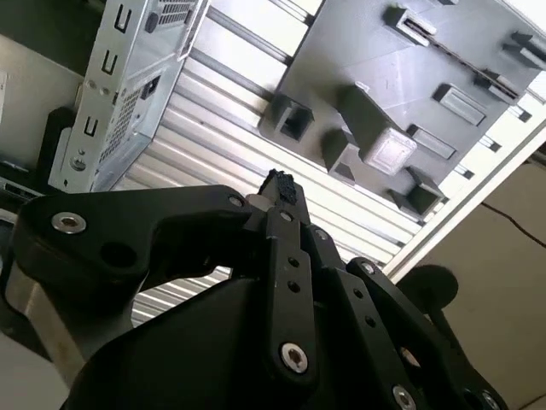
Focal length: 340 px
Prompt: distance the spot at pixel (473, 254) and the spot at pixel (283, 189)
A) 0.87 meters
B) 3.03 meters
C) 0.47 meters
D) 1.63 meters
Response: D)

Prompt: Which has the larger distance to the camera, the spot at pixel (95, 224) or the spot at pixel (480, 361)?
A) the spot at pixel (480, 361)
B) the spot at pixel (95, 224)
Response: A)

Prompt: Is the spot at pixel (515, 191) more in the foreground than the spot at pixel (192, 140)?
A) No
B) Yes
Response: A)

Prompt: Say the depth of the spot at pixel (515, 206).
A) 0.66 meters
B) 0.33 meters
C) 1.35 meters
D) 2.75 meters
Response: C)

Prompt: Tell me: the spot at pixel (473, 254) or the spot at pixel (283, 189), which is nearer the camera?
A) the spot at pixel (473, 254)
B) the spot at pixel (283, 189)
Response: B)

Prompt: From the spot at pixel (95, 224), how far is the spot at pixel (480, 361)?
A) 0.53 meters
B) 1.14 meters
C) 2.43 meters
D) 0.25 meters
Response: C)

